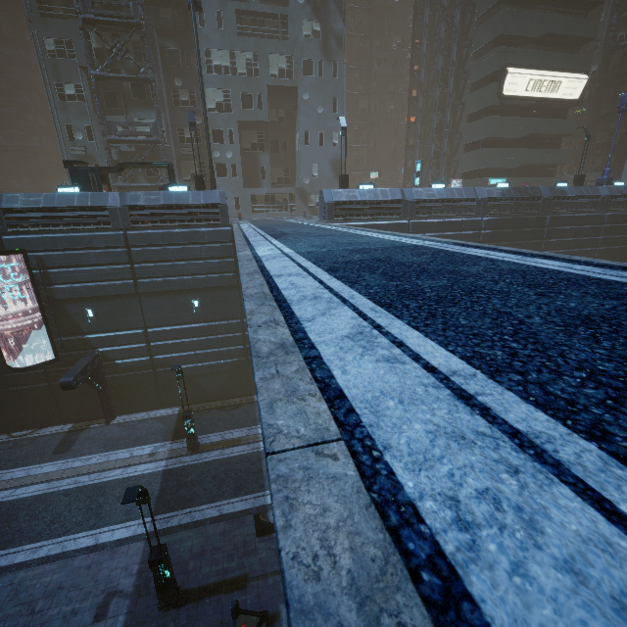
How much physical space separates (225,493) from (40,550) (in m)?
7.35

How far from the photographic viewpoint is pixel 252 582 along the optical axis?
11.5 meters

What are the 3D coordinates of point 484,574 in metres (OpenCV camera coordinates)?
(0.41, 0.62, 0.75)

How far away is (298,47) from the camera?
29.2 m

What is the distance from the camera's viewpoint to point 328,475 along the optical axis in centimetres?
98

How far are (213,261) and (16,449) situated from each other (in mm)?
15861

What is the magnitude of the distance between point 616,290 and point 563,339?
172cm

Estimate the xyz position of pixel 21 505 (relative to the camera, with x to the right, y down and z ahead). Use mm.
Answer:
(-13810, 9045, 14805)

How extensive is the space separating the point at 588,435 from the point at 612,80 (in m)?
61.7

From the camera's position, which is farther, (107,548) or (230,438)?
(230,438)

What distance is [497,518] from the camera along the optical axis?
2.82 ft

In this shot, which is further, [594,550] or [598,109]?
[598,109]

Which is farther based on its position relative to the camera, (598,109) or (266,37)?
(598,109)

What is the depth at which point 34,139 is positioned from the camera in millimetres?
49188

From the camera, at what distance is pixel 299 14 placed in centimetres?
2844

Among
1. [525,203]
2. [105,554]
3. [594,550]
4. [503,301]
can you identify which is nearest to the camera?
[594,550]

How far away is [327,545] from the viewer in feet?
2.54

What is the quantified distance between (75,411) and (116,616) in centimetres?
1374

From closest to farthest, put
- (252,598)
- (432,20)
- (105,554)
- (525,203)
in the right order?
(252,598) < (105,554) < (525,203) < (432,20)

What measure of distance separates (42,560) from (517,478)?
60.9 feet

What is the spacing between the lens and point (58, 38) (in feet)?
82.5

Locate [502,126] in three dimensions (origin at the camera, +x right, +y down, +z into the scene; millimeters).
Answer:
(20190, -19980, 33562)

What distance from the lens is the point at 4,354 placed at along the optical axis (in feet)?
58.6
